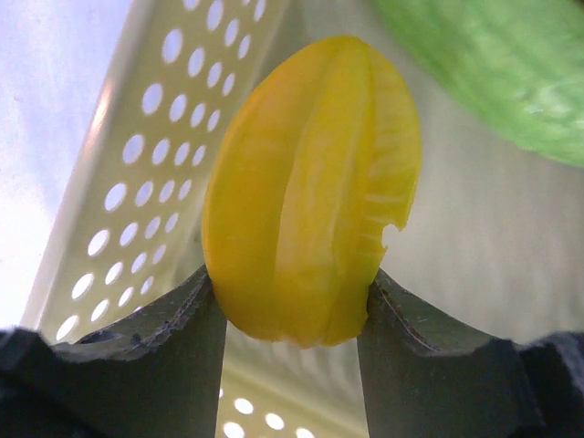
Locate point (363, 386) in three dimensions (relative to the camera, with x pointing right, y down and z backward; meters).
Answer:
(0.023, 0.054, -0.127)

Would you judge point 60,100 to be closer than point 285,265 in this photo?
No

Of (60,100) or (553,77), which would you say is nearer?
(553,77)

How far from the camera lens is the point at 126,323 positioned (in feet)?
0.283

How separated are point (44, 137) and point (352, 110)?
0.521ft

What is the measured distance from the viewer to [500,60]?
0.117 metres

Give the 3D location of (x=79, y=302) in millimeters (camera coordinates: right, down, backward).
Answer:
(-65, 26, -120)

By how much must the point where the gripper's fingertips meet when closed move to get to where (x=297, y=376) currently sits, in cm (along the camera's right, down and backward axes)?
(0.2, 5.6, -3.3)

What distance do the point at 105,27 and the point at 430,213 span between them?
165mm

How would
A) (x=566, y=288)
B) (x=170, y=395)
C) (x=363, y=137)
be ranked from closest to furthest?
(x=170, y=395)
(x=363, y=137)
(x=566, y=288)

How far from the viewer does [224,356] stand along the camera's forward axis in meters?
0.185

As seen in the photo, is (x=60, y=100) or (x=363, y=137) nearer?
(x=363, y=137)

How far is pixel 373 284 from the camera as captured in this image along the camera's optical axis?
4.47 inches

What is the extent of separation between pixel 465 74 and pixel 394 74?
0.087 ft

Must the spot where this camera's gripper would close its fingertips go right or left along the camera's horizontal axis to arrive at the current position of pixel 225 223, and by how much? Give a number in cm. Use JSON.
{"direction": "left", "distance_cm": 1.8}

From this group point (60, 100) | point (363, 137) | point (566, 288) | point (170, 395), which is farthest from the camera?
point (60, 100)

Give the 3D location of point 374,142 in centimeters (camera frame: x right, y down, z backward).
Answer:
(2.2, -2.0, -10.4)

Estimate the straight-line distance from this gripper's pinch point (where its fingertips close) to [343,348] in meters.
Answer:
0.055

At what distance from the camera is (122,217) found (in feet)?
0.399

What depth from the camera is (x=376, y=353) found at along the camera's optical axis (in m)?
0.106

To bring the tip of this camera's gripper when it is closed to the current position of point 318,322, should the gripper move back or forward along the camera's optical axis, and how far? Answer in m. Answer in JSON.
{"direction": "back", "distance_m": 0.045}

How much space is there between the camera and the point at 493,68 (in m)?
0.117

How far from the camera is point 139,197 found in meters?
0.125

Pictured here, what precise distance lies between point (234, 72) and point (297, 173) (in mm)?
68

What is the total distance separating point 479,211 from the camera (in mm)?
162

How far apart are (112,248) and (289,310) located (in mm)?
61

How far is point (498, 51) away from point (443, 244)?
3.08 inches
